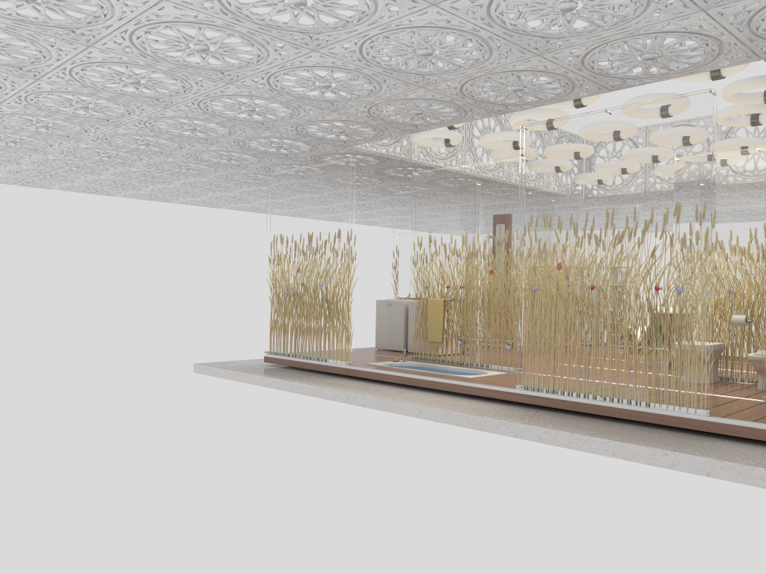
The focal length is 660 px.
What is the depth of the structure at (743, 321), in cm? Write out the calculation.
Endpoints: (731, 320), (755, 321)
Real span: about 26.7 cm
Apparent span = sqrt((755 - 731)^2 + (321 - 320)^2) = 24 px
Distance from the camera = focal length * real span / apparent span = 660 * 26.7 / 24 = 734.2 cm
